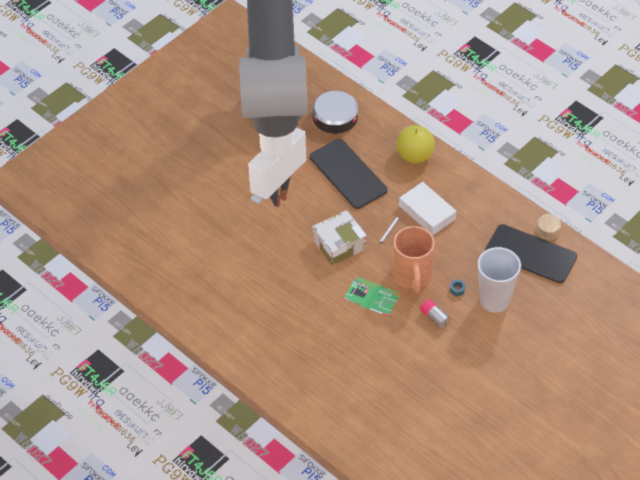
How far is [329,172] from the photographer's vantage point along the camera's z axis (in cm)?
312.0

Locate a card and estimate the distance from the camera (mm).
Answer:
(372, 296), 2959 mm

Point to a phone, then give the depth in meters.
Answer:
(535, 253), 3.002 meters

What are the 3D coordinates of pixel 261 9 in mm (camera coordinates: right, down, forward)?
(-87, -342, 2522)

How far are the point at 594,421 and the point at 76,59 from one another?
7.037 ft

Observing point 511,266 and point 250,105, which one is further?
point 511,266

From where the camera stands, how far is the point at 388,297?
295.7cm

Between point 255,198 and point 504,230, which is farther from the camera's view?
point 504,230

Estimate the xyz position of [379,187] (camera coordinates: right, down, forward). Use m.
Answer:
(0.108, -0.096, 3.097)

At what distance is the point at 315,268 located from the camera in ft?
9.836

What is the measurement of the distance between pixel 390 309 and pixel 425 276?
84 mm

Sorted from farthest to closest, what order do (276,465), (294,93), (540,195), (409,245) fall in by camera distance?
(540,195), (276,465), (409,245), (294,93)

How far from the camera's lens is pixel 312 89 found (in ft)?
10.682

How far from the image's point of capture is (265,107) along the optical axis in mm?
2491

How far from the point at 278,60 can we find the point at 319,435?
658 millimetres

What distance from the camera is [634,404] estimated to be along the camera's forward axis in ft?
9.256

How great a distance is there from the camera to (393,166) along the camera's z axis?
3.138 metres

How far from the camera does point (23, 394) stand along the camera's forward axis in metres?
3.849

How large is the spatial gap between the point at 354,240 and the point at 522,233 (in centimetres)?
30.4
